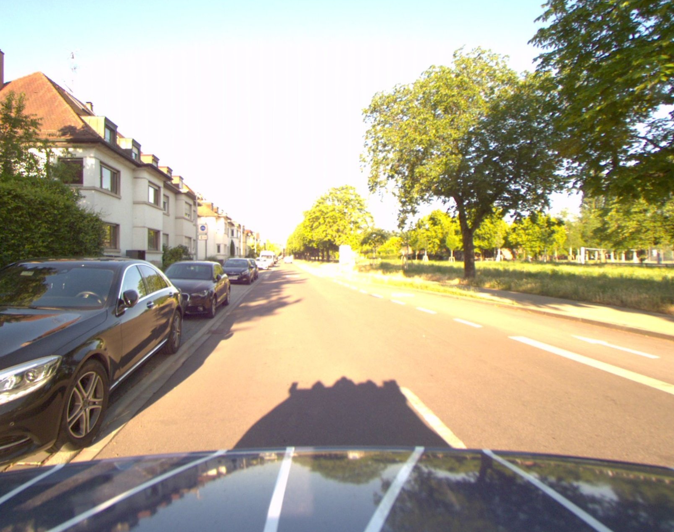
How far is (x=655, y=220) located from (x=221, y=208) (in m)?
52.0

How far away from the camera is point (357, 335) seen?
803 cm

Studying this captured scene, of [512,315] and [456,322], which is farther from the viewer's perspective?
[512,315]

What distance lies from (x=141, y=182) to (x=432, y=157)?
16759mm

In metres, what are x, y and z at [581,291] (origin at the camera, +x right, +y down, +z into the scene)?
(7.34, 0.76, 12.79)

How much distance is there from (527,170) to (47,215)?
1659cm

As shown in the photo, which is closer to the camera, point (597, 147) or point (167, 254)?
point (597, 147)

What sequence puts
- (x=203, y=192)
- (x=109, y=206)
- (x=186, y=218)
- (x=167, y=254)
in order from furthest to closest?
1. (x=203, y=192)
2. (x=186, y=218)
3. (x=167, y=254)
4. (x=109, y=206)

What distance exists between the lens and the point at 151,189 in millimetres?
24959

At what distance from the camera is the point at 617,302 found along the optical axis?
11.2 metres

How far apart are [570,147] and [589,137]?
1.41 ft

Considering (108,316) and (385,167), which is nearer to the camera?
(108,316)

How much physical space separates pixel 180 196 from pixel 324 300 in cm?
2251

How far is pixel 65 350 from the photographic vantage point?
288 cm

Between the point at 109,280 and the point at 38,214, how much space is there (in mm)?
6248

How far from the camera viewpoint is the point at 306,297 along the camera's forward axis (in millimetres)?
15028

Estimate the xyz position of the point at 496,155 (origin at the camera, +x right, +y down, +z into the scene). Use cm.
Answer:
(676, -481, 1752)

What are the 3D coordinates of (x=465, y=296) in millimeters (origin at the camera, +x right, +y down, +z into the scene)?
(4148, 997, 13406)

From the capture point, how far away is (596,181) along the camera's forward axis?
32.6 ft

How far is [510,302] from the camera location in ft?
40.3

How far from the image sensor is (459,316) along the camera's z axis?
1027 cm

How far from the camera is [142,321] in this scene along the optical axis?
431cm

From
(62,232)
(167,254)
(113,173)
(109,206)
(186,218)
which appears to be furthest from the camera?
(186,218)
